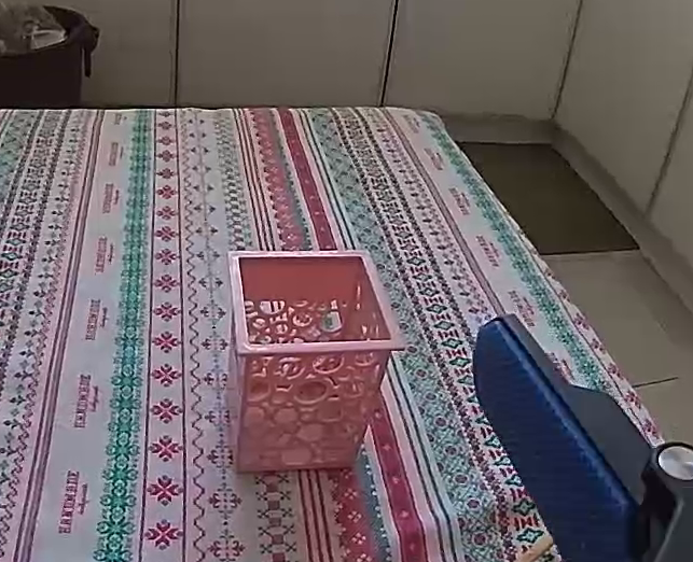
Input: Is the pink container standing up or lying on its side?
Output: Standing upright
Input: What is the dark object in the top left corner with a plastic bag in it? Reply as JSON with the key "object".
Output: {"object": "trash bin"}
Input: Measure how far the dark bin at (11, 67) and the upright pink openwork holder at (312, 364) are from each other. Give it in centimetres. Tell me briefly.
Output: It comes to 76.4 centimetres.
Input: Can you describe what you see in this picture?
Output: A pink openwork plastic holder stands on a table covered with a colorful patterned cloth, with a dark bin, pale cabinets and a dark floor mat in the background and part of a blue and black gripper at the lower right.
